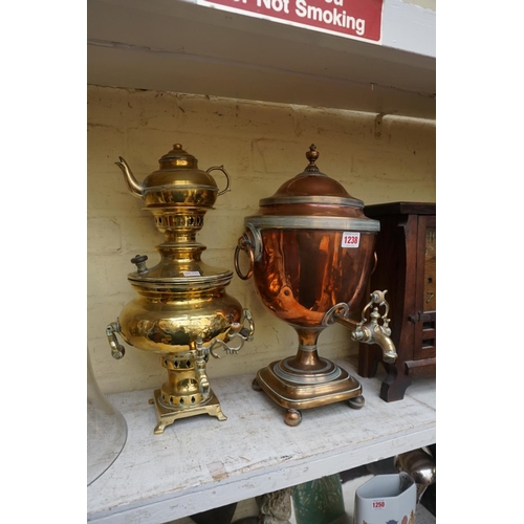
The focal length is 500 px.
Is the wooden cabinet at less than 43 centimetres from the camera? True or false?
false
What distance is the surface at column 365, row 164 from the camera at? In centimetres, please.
111.6 centimetres
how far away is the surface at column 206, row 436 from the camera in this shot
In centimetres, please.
76.1 centimetres
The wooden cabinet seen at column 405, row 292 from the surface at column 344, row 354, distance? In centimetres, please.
30.4 centimetres
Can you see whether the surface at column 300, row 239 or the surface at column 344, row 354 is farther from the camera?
the surface at column 344, row 354
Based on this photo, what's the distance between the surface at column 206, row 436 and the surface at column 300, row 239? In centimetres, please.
33.4 centimetres
